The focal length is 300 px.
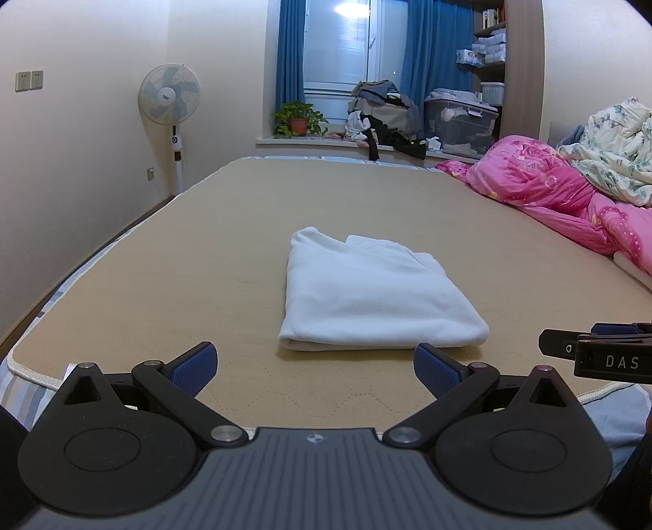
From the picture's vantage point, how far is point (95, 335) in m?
0.339

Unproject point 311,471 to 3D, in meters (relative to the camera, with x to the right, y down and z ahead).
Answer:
(-0.001, 0.040, 0.051)

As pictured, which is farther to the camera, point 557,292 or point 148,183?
point 148,183

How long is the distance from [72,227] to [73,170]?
314mm

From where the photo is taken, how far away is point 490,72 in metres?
1.980

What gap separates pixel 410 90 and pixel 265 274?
264.4 cm

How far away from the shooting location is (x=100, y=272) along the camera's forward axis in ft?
1.595

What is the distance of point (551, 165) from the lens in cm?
100.5

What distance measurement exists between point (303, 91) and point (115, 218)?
1976 millimetres

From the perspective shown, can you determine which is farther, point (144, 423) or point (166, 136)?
point (166, 136)

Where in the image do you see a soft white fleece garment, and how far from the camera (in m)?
[375,294], 0.389 m

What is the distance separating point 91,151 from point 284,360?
68.71 inches

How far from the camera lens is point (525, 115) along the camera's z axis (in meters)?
1.797

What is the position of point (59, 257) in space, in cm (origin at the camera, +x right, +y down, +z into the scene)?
(-135.1, -7.0, 117.3)

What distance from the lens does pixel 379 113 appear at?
2.150 metres

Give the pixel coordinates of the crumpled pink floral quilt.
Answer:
(542, 184)

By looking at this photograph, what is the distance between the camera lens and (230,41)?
5.589 feet

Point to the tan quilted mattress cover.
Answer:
[196,245]

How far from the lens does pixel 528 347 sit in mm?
364

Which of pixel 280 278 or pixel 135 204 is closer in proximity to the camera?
pixel 280 278
